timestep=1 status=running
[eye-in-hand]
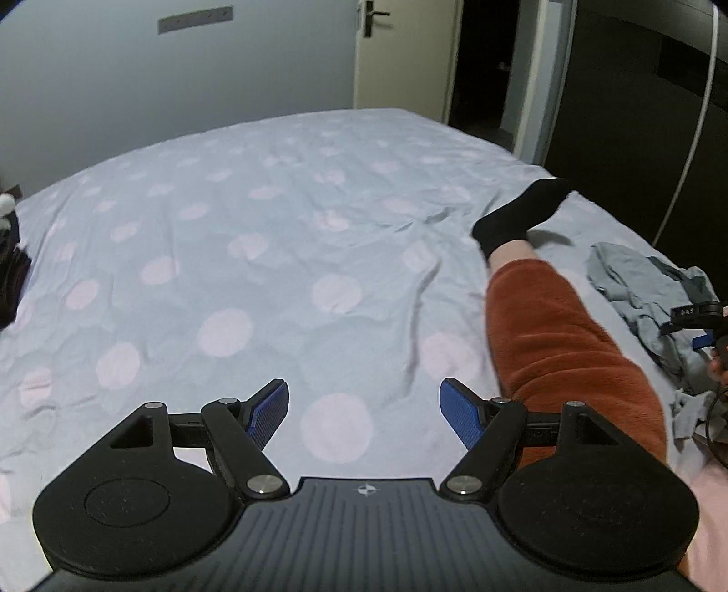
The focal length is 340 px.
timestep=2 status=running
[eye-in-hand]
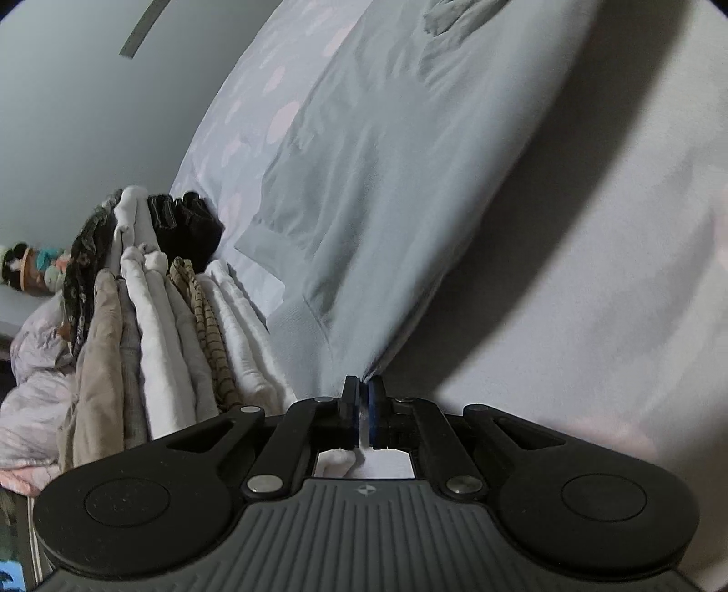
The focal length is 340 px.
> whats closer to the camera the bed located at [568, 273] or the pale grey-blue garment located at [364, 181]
The bed
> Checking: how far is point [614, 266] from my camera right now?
Approx. 11.9 cm
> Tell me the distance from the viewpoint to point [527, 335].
Approx. 14.3 cm
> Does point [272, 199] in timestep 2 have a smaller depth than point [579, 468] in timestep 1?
No
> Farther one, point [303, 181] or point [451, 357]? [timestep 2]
Point [303, 181]
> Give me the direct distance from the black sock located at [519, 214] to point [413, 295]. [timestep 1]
Approx. 26.1 cm
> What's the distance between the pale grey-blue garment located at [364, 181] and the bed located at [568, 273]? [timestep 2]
Approx. 15.1 cm
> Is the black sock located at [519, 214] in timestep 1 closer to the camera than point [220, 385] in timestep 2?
No
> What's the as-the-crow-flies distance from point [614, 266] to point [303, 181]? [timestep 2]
Approx. 27.6 cm
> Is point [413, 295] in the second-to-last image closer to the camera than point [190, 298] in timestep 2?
No
